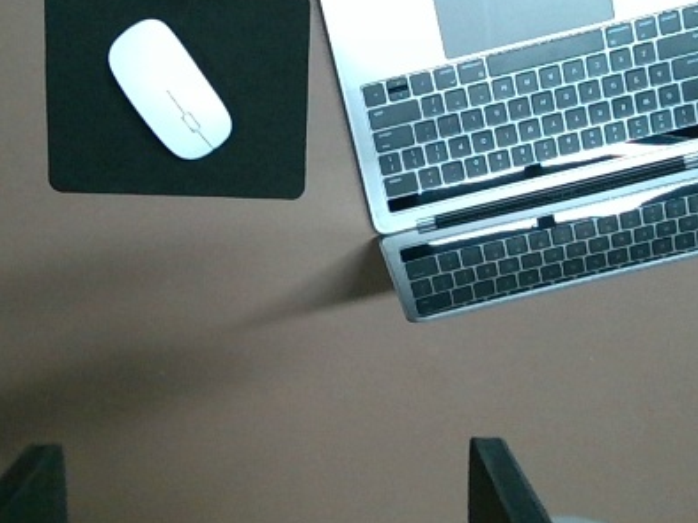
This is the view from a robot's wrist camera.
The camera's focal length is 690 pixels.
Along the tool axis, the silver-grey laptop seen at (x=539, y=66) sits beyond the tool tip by 37.9cm.
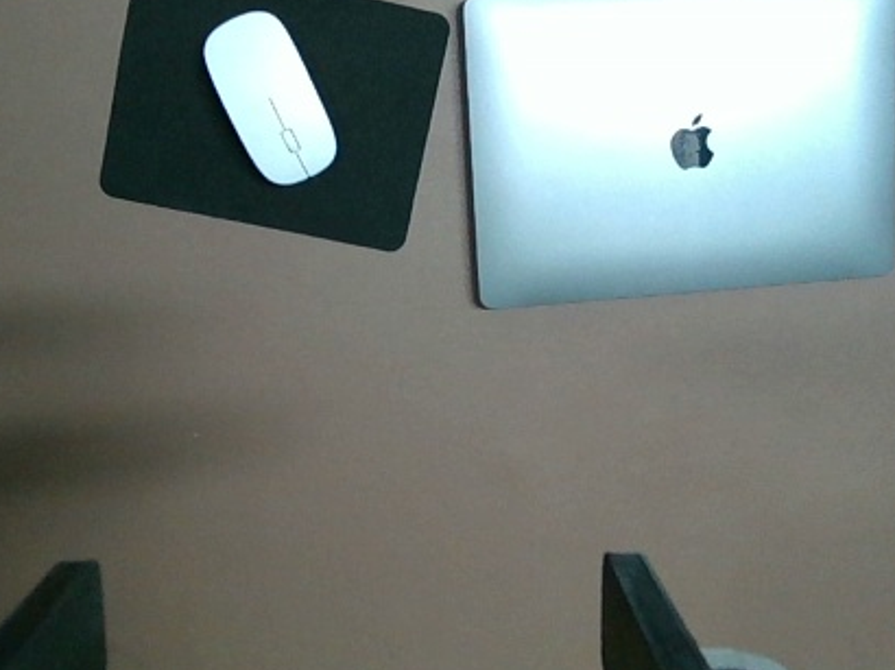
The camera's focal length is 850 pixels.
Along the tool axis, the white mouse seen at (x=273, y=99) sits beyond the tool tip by 38.8cm.
